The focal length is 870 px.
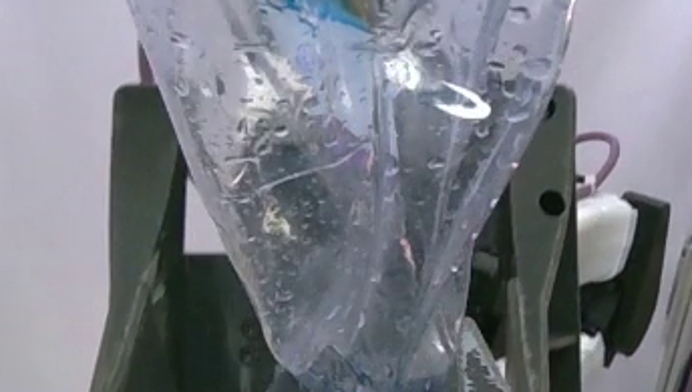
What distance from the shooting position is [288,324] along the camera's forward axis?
4.52 inches

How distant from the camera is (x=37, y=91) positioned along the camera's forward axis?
76.7 cm

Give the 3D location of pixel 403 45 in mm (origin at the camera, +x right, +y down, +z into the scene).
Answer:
(7, -18, 103)

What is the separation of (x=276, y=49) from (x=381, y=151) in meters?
0.02

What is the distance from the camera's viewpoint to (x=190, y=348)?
24.2cm

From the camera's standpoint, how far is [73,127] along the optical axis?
2.543 ft

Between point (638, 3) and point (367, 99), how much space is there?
67.8cm

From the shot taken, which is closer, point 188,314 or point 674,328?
point 188,314

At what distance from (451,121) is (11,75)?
72.8 cm

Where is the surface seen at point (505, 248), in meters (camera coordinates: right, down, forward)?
(0.046, 0.015, 0.242)

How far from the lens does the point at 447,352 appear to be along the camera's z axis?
0.389ft

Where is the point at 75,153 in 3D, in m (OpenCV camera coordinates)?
(-0.232, -0.037, 0.781)

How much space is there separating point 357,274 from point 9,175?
742mm

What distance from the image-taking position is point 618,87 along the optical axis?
2.419ft

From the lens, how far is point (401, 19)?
102 mm

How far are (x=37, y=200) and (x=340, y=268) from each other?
0.74 metres

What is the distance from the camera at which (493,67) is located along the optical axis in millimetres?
105

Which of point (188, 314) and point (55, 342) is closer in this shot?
point (188, 314)

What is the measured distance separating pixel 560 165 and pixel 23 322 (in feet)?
2.26

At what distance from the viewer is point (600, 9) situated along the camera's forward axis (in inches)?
28.31
